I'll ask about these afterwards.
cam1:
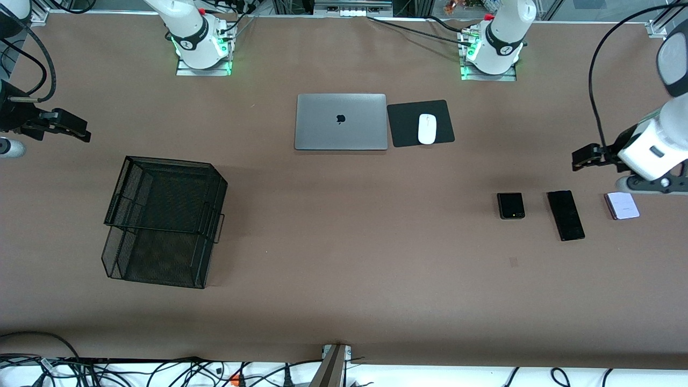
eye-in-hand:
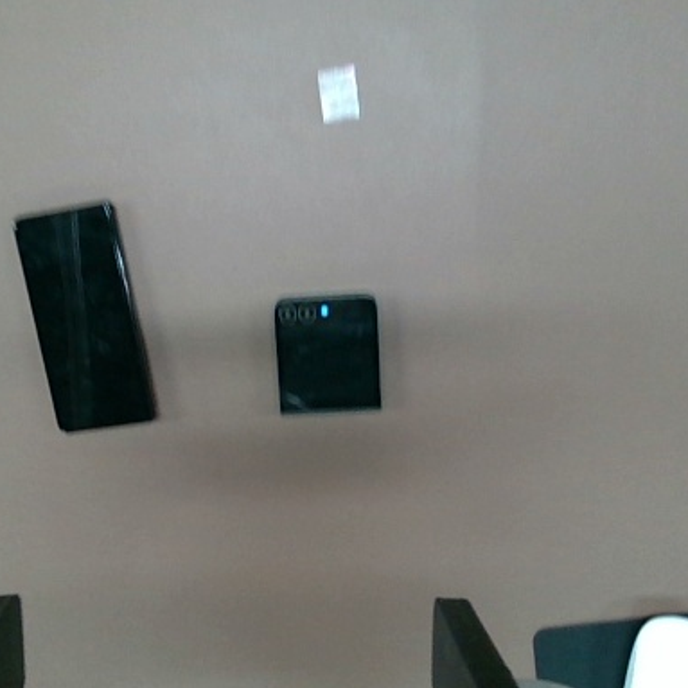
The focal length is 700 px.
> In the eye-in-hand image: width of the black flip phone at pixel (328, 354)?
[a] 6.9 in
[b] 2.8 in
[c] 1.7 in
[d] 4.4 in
[b]
